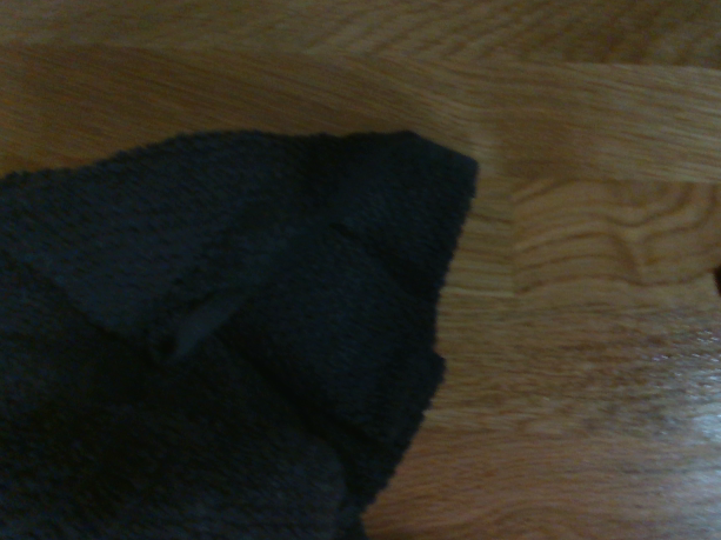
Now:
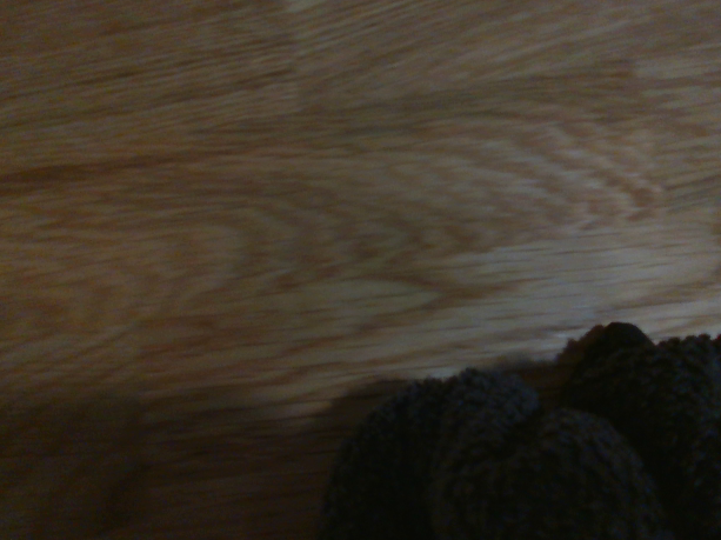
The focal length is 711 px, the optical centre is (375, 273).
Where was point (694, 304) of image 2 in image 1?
out of view
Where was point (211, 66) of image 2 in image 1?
out of view
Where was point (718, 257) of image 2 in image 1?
out of view
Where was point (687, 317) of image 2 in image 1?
out of view
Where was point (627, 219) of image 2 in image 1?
out of view
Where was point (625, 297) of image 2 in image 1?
out of view
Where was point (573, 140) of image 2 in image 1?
out of view
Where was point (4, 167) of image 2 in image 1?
out of view
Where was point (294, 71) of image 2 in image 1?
out of view
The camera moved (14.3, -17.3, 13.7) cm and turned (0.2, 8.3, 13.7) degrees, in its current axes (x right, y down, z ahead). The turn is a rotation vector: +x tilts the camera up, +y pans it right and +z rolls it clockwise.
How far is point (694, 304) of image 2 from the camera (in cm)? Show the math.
In image 1: out of view, so can't triangulate
Depth ≈ 20.4 cm
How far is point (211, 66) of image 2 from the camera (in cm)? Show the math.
In image 1: out of view, so can't triangulate
Depth ≈ 21.2 cm
